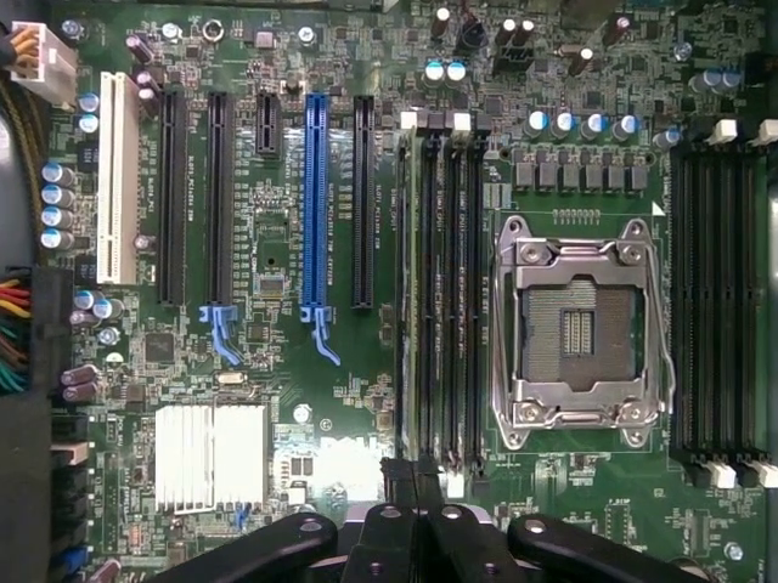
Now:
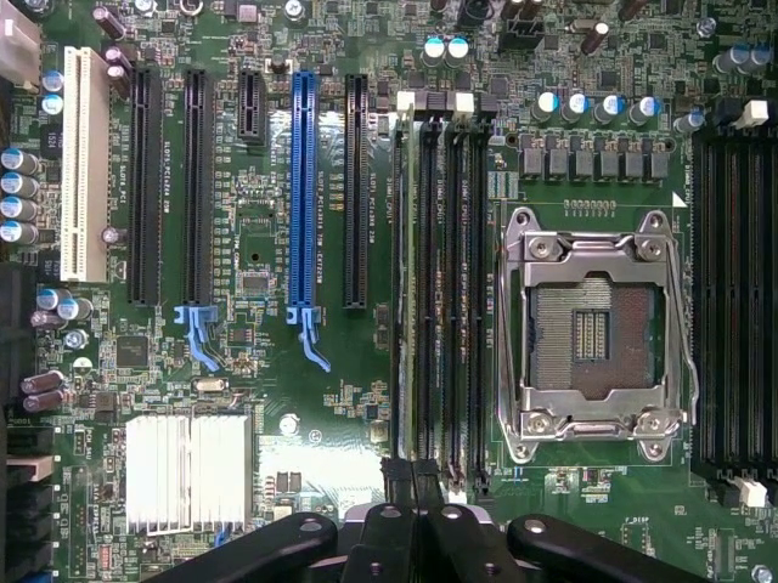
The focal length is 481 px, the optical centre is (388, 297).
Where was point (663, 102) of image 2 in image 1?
[643, 120]
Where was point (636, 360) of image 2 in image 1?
[618, 355]
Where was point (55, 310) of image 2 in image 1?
[91, 309]
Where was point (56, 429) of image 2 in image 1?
[90, 418]
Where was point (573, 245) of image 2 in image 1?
[560, 251]
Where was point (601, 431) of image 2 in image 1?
[586, 420]
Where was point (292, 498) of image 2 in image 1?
[305, 481]
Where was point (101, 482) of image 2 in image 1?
[132, 466]
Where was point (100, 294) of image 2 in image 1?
[130, 295]
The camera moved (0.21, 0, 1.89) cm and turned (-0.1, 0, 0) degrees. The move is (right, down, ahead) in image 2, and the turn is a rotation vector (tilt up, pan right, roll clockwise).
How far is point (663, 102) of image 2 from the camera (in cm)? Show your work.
In image 1: (643, 120)
Lens distortion: small
With the camera's turn undone = (643, 120) rotated by (0.1, 0, 0) degrees = (643, 119)
Parallax in x = 643 − 663 = -20 px
Pixels from centre = 643 − 388 = 255 px
Depth = (focal length × move right − pixels from centre × move ahead) / parallax = (481 × 0.21 − 255 × 1.89) / (-20) = (101.01 − 481.95) / (-20) = -380.94 / (-20) = 19.0 cm
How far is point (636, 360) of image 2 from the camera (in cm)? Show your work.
In image 1: (618, 355)
Lens distortion: small
With the camera's turn undone = (618, 355) rotated by (0.1, 0, 0) degrees = (618, 354)
Parallax in x = 618 − 636 = -18 px
Pixels from centre = 618 − 388 = 230 px
Depth = (focal length × move right − pixels from centre × move ahead) / parallax = (481 × 0.21 − 230 × 1.89) / (-18) = (101.01 − 434.7) / (-18) = -333.69 / (-18) = 18.5 cm
